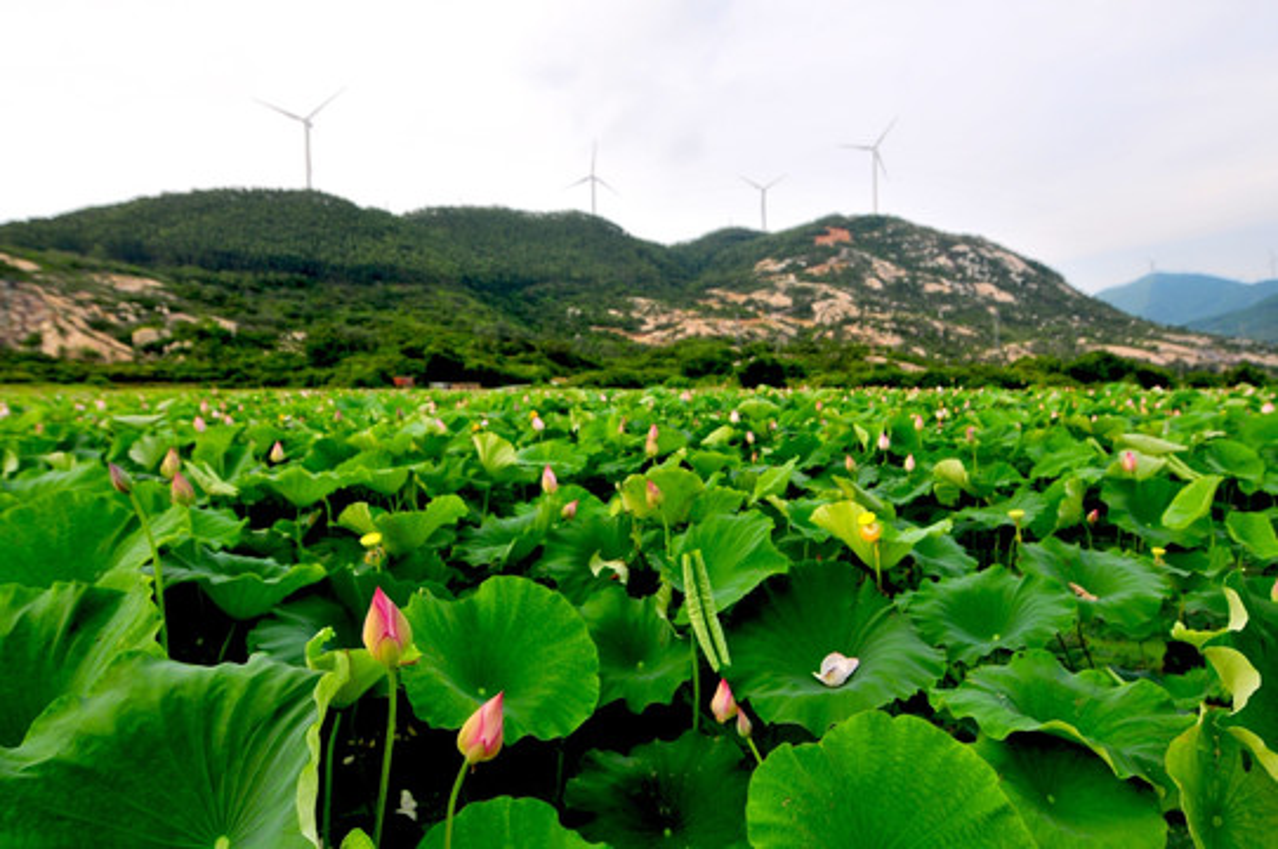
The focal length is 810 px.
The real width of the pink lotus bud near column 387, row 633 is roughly 0.2ft.
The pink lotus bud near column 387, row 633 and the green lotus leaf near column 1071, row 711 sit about 3.8ft from each other.
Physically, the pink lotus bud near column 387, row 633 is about 0.4ft in length.
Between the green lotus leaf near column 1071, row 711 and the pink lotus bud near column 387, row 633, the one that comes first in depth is the pink lotus bud.
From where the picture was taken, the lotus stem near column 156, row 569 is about 4.7ft away.
